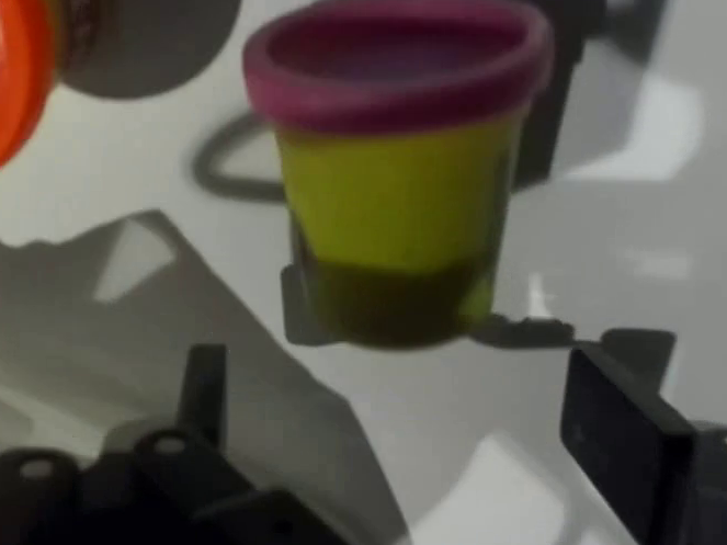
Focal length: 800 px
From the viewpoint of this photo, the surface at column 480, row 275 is 6 in away.
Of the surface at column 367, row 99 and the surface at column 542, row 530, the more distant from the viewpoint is the surface at column 542, row 530.
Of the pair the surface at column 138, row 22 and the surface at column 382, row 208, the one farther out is the surface at column 138, row 22.
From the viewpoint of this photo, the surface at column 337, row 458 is 8 in away.
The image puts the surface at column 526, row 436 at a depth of 8 in.
